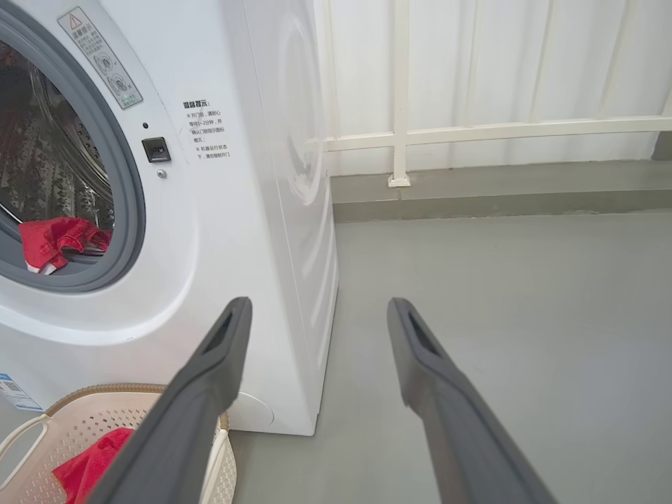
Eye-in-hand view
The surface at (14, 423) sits 23.2 in from the camera.
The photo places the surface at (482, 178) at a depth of 45.6 in.
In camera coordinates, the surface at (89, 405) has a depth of 18.9 in.
